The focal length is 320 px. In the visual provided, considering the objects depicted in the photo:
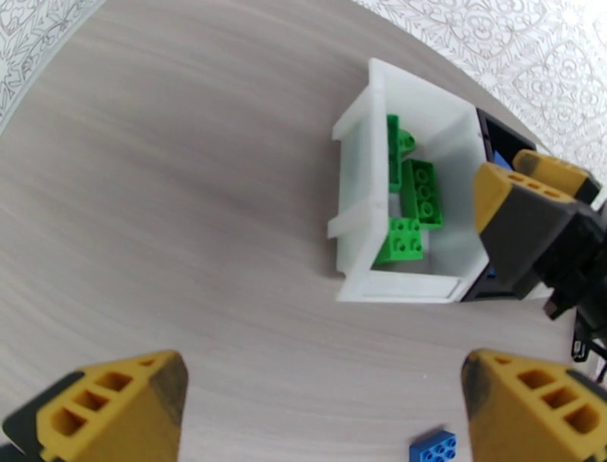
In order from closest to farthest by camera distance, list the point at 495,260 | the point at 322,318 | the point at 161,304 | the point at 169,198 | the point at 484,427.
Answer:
the point at 484,427 < the point at 495,260 < the point at 161,304 < the point at 169,198 < the point at 322,318

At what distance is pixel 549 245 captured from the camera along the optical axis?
121 mm

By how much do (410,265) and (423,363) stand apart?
0.10 meters

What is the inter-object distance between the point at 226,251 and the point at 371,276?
106 mm

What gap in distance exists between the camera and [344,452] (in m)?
0.21

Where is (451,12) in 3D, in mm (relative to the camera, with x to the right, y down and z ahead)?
(197, -307, 356)

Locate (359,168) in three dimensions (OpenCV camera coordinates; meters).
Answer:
(0.031, -0.040, 0.239)

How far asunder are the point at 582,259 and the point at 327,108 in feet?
0.83

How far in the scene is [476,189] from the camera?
0.553 feet

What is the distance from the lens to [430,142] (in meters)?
0.31

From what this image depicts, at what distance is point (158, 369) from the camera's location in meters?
0.07

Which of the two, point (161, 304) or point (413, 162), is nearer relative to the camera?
point (161, 304)

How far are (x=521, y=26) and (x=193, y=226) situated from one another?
504 mm

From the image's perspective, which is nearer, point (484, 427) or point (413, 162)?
point (484, 427)

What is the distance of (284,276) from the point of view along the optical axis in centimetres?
23.8

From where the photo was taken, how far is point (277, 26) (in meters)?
0.30

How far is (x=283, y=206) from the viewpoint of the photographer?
0.826 ft
